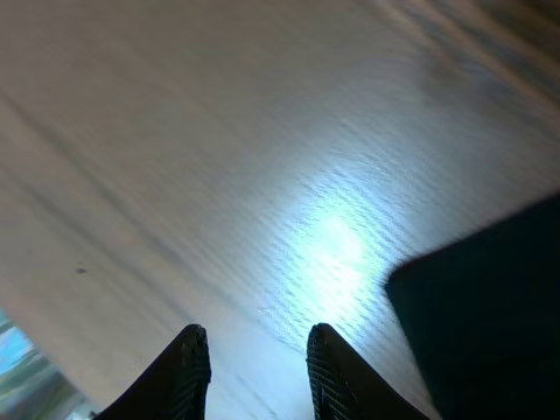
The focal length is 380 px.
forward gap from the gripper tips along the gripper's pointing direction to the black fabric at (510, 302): 2.8 in
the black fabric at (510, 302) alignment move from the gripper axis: 4.8 in to the right and 1.8 in down
